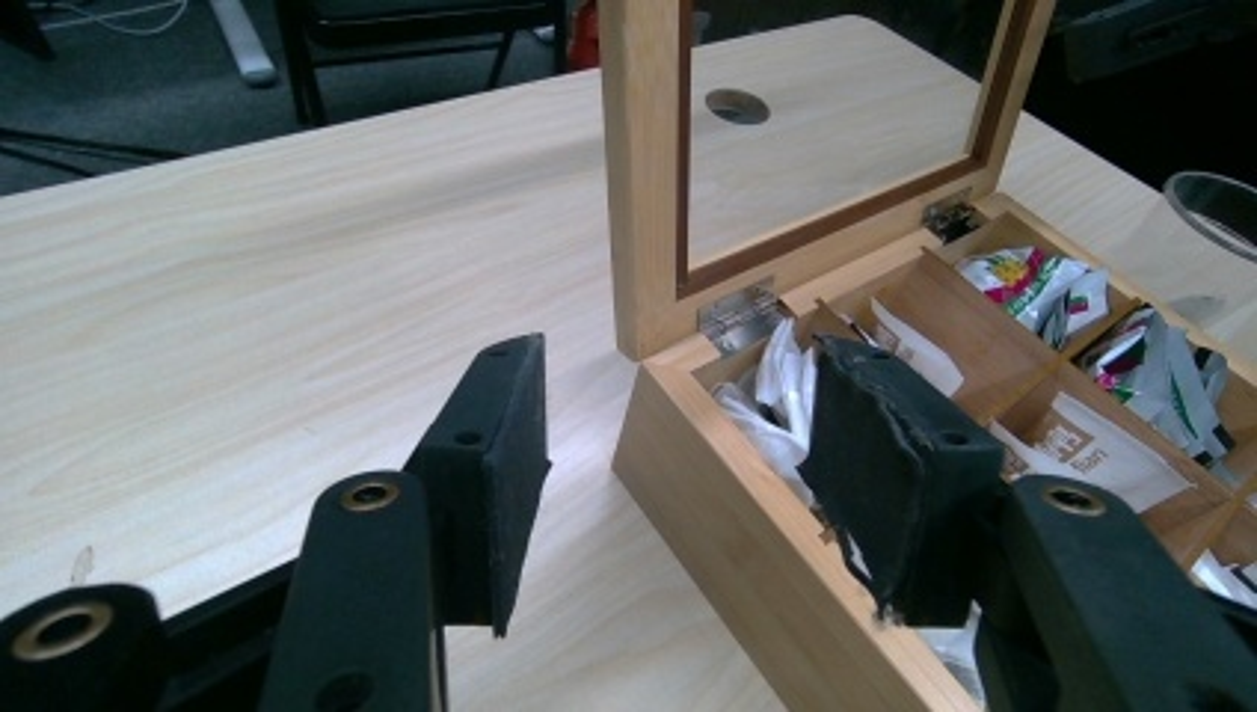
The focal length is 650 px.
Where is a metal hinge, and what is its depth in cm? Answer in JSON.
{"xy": [739, 318], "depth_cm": 24.0}
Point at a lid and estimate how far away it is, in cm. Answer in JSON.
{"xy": [796, 132], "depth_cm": 22.5}
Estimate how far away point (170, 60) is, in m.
1.483
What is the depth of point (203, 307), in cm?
29.7
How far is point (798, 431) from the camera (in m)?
0.211
